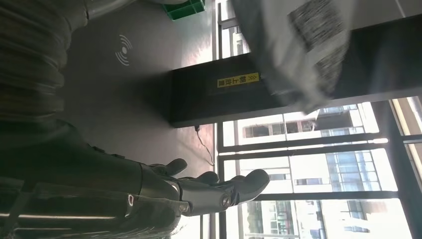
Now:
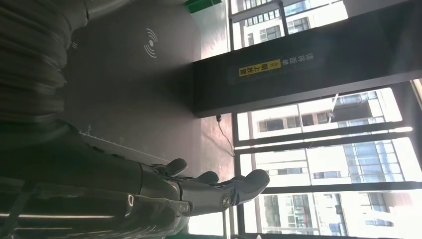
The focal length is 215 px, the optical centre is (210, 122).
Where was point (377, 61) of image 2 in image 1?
[352, 80]
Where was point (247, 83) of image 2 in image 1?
[225, 95]
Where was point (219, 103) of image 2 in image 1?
[198, 114]
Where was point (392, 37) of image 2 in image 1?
[366, 57]
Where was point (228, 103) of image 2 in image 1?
[207, 114]
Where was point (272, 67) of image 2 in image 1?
[250, 80]
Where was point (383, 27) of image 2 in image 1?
[358, 47]
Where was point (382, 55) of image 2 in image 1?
[356, 74]
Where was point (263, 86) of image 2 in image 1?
[241, 99]
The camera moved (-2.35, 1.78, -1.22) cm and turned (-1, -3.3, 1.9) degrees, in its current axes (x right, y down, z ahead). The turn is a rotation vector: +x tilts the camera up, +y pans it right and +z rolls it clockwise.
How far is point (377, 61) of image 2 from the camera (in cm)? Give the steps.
In image 1: (352, 80)
Lens distortion: small
Corrected for the turn = (352, 80) rotated by (1, 3.3, -1.9) degrees = (369, 69)
Disparity in x = 369 − 377 = -8 px, too small to triangulate
Depth ≈ 37.9 cm
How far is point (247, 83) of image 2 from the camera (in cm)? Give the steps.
In image 1: (225, 95)
Lens distortion: small
Corrected for the turn = (225, 95) rotated by (1, 3.3, -1.9) degrees = (237, 90)
Disparity in x = 237 − 247 = -10 px
Pixels from centre = 237 − 210 = 27 px
Depth = (focal length × move right − pixels from centre × move ahead) / disparity = (215 × (-2.35) − 27 × (-1.22)) / (-10) = (-505.25 − (-32.94)) / (-10) = -472.31 / (-10) = 47.2 cm
